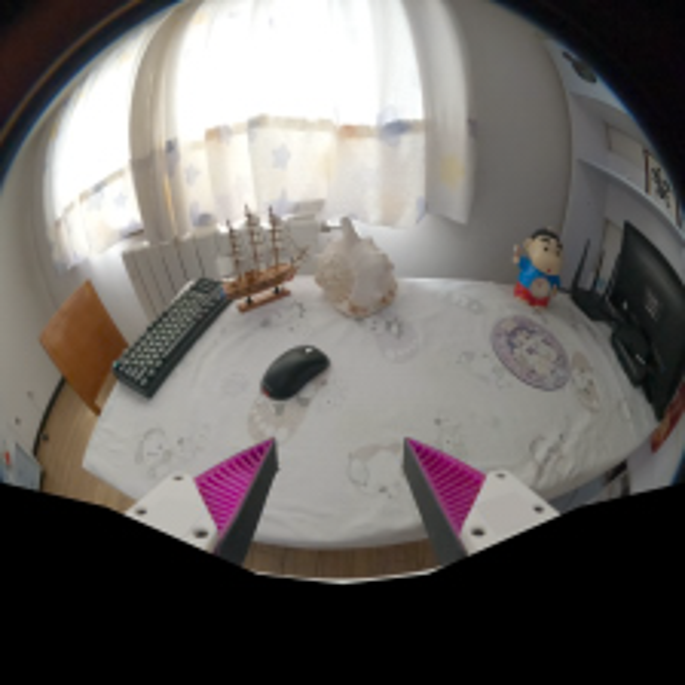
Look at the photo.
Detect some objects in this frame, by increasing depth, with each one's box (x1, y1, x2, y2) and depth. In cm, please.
1. black keyboard: [113, 278, 232, 398], 41.5 cm
2. black computer mouse: [263, 346, 330, 401], 43.5 cm
3. round patterned mat: [492, 315, 569, 391], 49.7 cm
4. cartoon boy figurine: [514, 229, 563, 306], 52.7 cm
5. white conch shell: [315, 217, 398, 318], 53.7 cm
6. wooden model ship: [223, 205, 306, 312], 55.1 cm
7. white radiator: [122, 217, 324, 321], 85.3 cm

